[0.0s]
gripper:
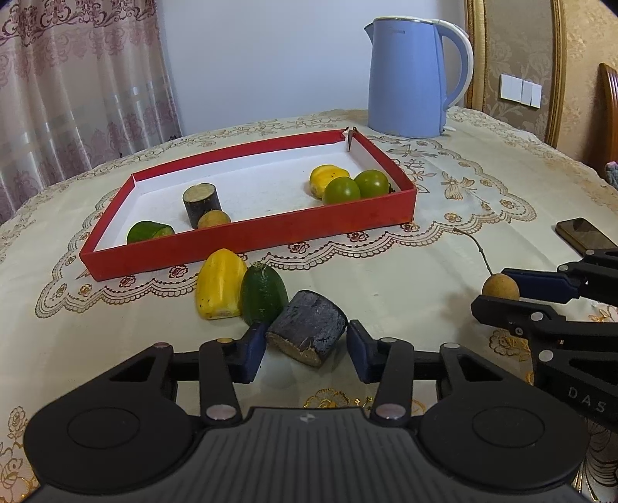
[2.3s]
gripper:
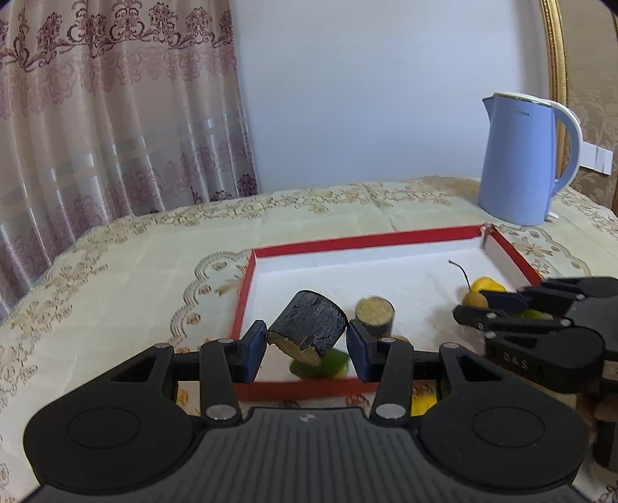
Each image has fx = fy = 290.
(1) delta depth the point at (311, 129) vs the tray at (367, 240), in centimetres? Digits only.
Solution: 77.9
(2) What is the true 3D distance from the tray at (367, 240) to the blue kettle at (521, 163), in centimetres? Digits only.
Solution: 32.5
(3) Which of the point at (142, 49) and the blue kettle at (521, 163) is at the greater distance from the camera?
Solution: point at (142, 49)
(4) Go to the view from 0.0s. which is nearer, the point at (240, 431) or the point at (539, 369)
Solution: point at (240, 431)
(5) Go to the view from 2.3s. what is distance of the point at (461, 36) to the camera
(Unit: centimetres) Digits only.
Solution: 68.3
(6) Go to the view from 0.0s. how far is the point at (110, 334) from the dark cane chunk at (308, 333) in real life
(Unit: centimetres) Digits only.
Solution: 15.8
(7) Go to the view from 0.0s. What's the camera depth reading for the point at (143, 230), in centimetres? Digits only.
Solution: 22.4
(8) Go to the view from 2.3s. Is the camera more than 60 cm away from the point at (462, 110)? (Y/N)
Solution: Y.
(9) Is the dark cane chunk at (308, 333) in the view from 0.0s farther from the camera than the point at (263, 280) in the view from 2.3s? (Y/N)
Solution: N.
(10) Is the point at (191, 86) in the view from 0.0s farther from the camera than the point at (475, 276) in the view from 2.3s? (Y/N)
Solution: Y.
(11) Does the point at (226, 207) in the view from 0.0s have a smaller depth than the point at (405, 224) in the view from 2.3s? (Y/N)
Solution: Y.
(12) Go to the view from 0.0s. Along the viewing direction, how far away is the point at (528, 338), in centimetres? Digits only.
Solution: 10.7
